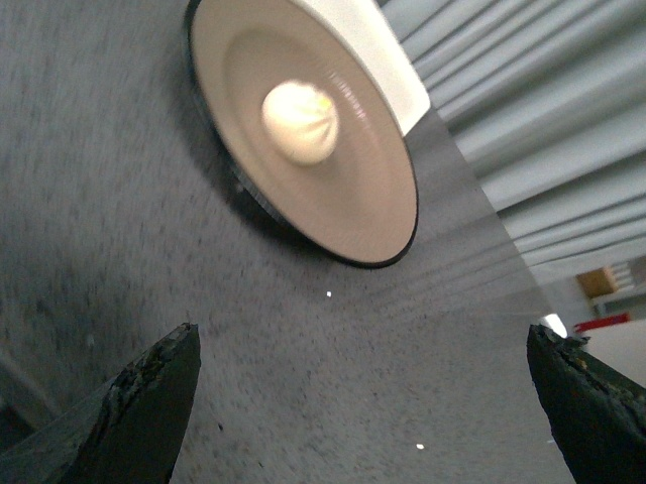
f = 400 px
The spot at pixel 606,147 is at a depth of 59.2 centimeters.
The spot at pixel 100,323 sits 17.2 centimeters from the camera.
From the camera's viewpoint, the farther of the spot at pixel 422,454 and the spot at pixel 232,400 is the spot at pixel 422,454.
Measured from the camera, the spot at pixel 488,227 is 62.1 centimeters away.
